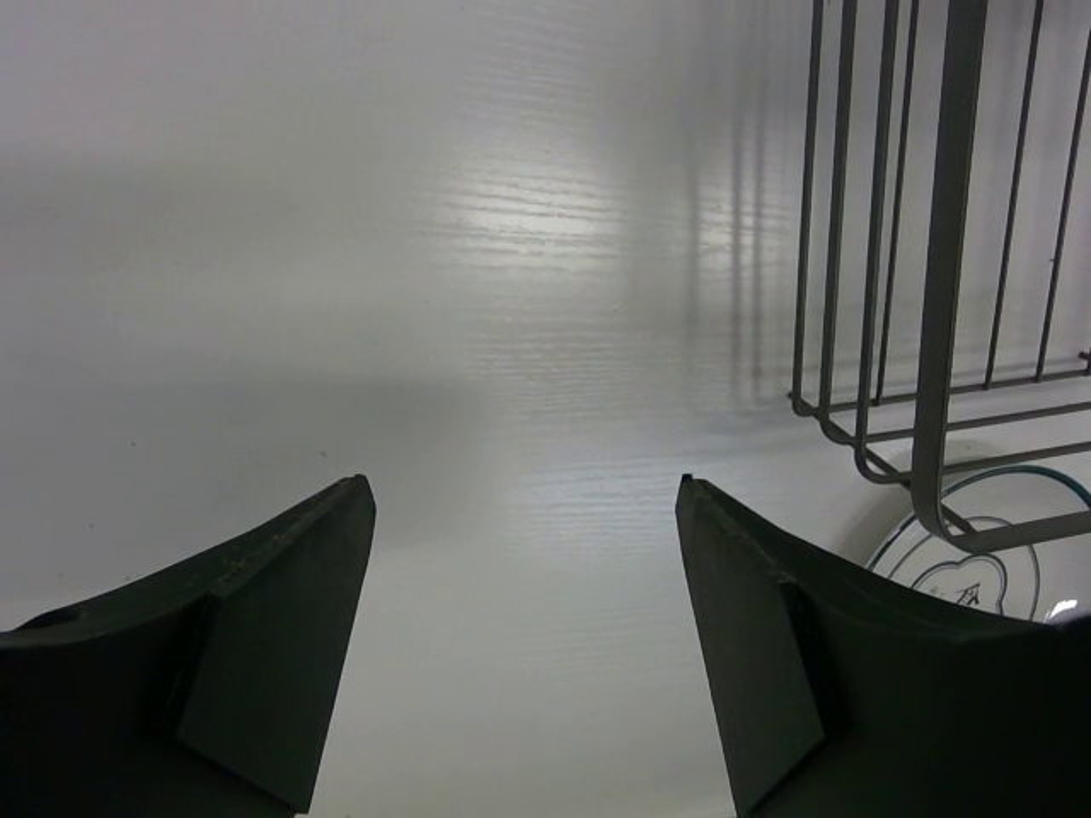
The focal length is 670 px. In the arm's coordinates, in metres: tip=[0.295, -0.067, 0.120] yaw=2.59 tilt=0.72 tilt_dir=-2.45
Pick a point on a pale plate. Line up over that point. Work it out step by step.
Pale plate: pixel (1006, 571)
Going straight down, the gripper lands at: (453, 401)
Error right in the picture ≈ 0.294 m
Error up in the picture ≈ -0.111 m
Picture right, in the arm's axes = (cos(yaw), sin(yaw)) = (cos(2.59), sin(2.59)) = (-0.852, 0.524)
Picture up, in the arm's axes = (-sin(yaw), cos(yaw)) = (-0.524, -0.852)
Move = error right × picture right + error up × picture up = 0.294 × (-0.852, 0.524) + (-0.111) × (-0.524, -0.852) = (-0.192, 0.249) m
Goal = tip + move = (0.295, -0.067) + (-0.192, 0.249) = (0.103, 0.182) m
Distance to move = √((-0.192)² + 0.249²) = 0.314 m
Lined up before the move (within 0.02 m)? 0.314 ≥ 0.02, so no
